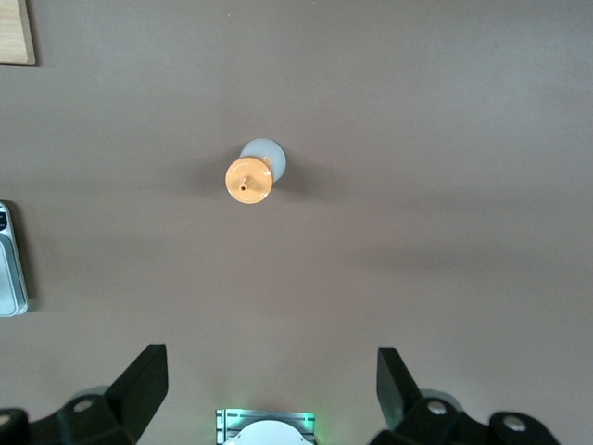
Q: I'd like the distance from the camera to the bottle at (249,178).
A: 402 millimetres from the camera.
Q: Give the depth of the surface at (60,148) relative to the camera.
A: It's about 550 millimetres away.
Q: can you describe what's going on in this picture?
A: a plain greyish surface has a small pale container with an orange top standing on it, with a phone and a light wooden piece partly in view on the left. two black gripper fingers come in from the bottom corners, and a white rounded thing with a shiny greenish part sits between them at the bottom edge.
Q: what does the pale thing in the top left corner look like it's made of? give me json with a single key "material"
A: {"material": "wood"}
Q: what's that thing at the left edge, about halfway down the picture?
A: looks like a phone
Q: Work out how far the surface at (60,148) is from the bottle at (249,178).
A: Somewhere around 353 millimetres.
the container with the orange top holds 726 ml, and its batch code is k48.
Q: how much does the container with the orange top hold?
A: 726 ml
